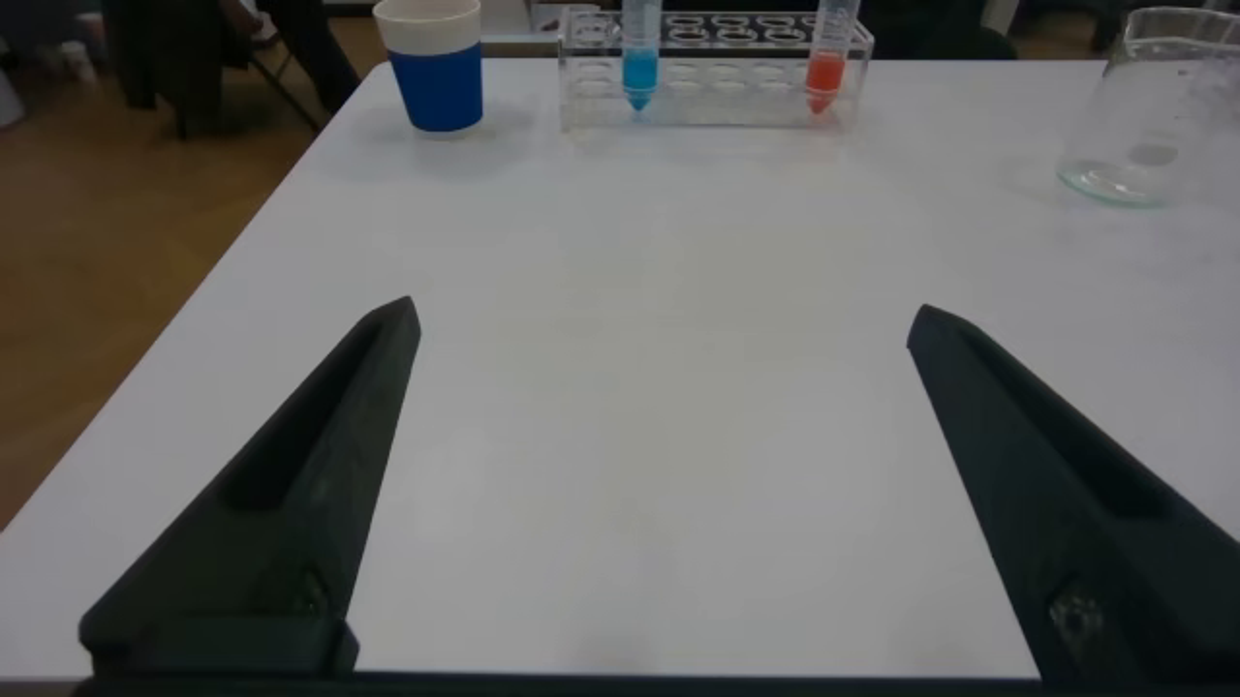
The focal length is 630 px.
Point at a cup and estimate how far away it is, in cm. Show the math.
Position in the image: (429, 28)
Endpoints: (394, 66), (481, 66)
Size in the image = 481 - 394 = 87 px
Physical size: about 6.3 cm
Depth = focal length * physical size / size in the image = 630 * 6.3 / 87 = 45.6 cm
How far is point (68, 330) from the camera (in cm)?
141.2
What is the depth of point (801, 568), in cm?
23.6
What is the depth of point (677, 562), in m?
0.238
